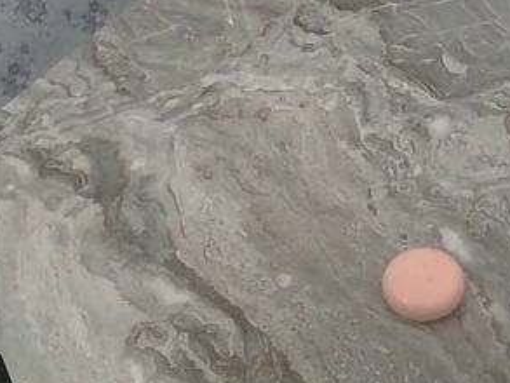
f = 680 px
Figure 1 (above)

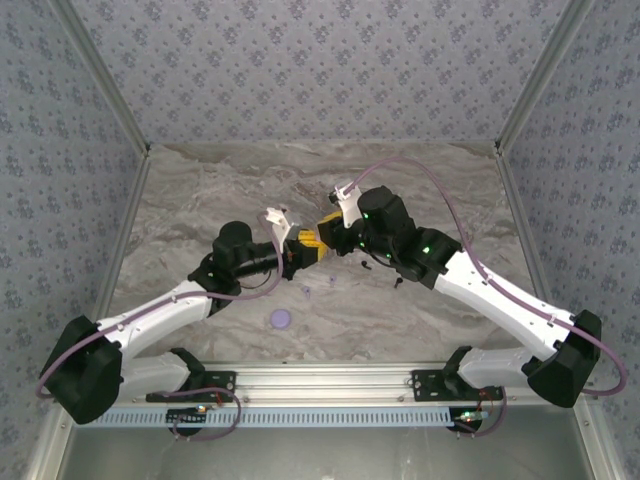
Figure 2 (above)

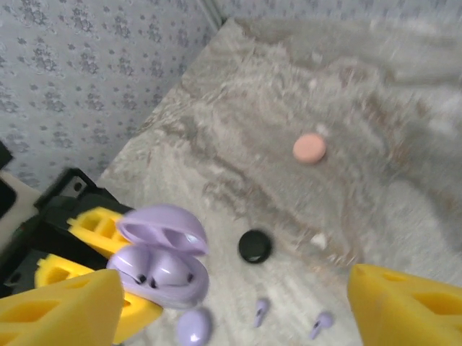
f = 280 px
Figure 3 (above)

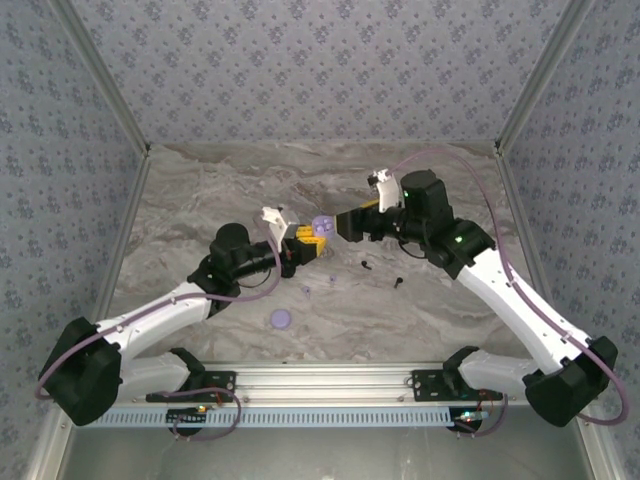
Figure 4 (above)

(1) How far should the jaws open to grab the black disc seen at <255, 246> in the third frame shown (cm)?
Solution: 4.9 centimetres
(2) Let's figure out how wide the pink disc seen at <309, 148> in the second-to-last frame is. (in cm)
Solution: 4.9 centimetres
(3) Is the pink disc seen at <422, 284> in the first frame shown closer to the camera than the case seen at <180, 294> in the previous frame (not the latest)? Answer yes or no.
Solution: No
